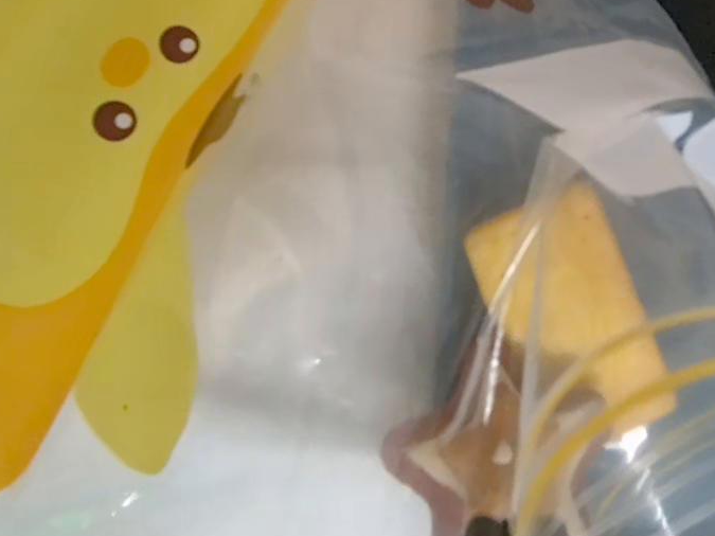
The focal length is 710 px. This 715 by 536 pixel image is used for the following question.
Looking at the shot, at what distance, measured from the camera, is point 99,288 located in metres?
0.16

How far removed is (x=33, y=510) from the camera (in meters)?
0.18

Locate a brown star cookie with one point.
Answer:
(448, 466)

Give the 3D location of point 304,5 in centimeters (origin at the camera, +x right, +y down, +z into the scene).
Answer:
(-1.2, -5.7, 16.4)

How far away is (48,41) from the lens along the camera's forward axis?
152 millimetres

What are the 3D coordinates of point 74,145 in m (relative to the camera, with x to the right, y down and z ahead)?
(-0.054, -0.024, 0.156)

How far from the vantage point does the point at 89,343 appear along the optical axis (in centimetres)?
16.7

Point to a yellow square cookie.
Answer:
(565, 301)

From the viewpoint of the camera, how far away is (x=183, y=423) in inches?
6.73

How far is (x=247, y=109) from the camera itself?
6.44 inches

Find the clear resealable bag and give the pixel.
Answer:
[273, 177]

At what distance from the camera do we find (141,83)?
156 mm

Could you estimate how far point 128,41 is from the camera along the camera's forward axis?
155mm
